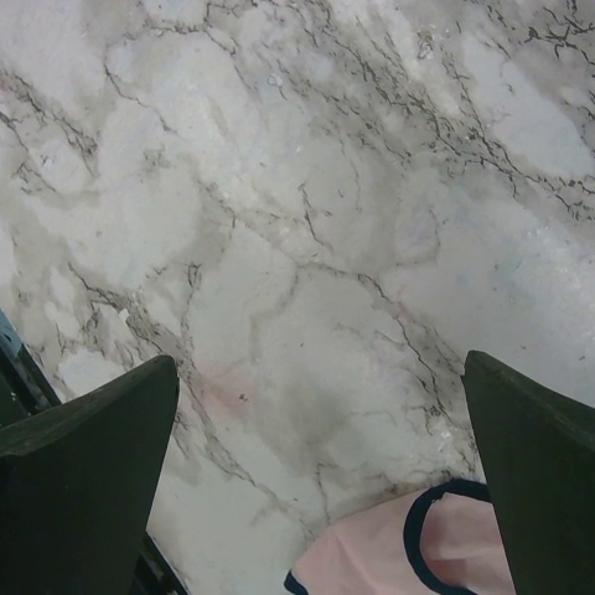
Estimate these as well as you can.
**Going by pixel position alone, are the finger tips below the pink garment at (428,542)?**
No.

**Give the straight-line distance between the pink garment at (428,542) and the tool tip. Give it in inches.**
4.9 in.

